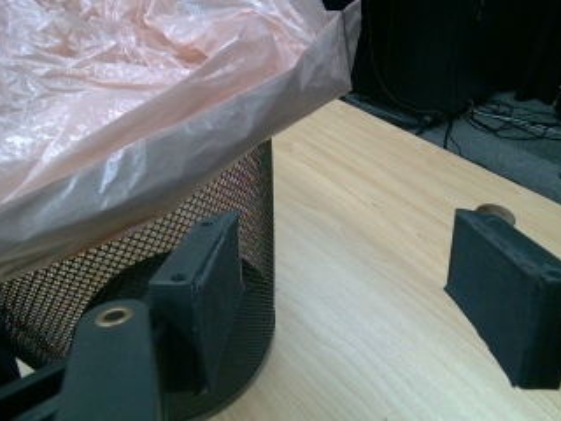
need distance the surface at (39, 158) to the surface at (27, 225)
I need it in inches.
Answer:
About 1.0 in
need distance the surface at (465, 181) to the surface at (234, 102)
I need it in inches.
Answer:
About 19.7 in
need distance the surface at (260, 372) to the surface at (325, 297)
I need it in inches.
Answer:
About 4.0 in
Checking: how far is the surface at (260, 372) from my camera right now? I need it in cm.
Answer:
About 34.9 cm
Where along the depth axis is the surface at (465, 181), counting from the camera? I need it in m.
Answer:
About 0.527 m
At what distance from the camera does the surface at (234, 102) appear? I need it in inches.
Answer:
About 4.4 in
